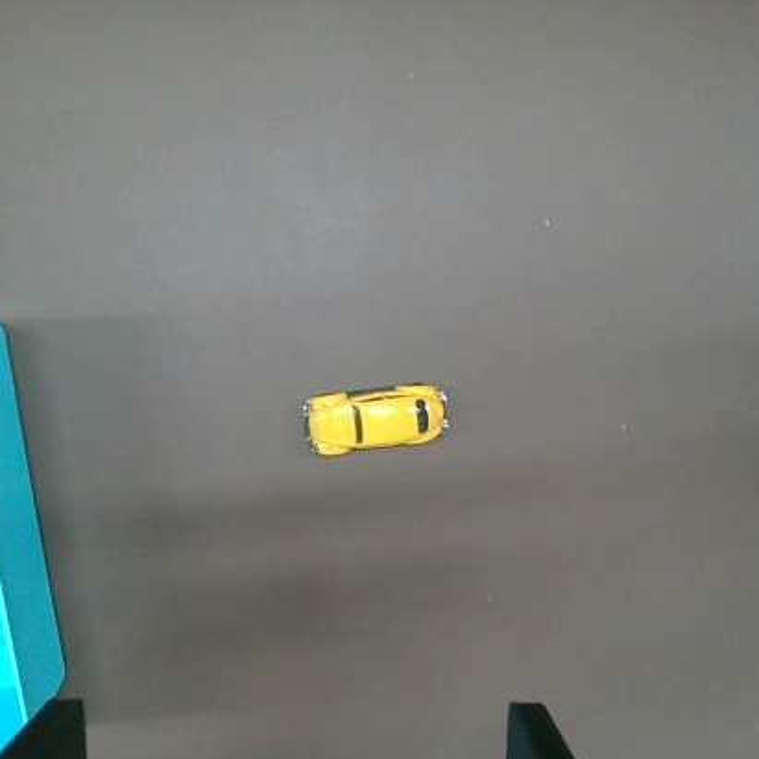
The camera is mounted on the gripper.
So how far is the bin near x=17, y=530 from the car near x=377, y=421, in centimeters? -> 27.6 cm
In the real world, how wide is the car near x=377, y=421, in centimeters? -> 4.5 cm
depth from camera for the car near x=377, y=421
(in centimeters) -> 54.1 cm
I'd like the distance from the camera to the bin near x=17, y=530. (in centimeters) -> 52.1 cm
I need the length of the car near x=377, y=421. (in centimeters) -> 10.7 cm
